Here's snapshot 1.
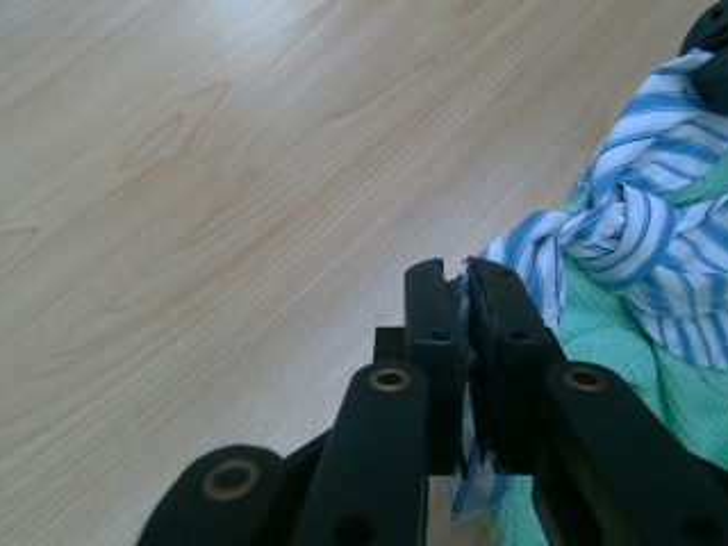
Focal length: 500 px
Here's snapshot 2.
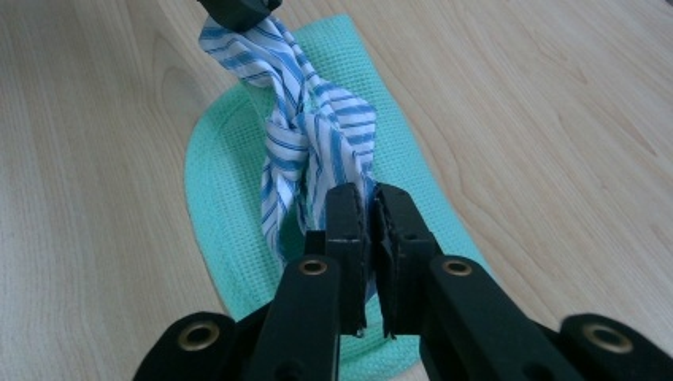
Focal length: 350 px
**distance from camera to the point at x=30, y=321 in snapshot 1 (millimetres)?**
roughly 187mm

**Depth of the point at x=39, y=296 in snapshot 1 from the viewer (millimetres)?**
roughly 191mm

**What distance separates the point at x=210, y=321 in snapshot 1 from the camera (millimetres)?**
roughly 183mm

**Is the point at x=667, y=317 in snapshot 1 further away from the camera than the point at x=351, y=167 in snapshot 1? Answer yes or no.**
no

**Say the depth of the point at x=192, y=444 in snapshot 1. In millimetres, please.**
roughly 167mm

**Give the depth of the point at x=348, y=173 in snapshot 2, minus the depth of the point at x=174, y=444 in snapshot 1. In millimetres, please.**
-74mm

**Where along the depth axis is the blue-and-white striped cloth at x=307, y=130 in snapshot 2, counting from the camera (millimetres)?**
roughly 99mm

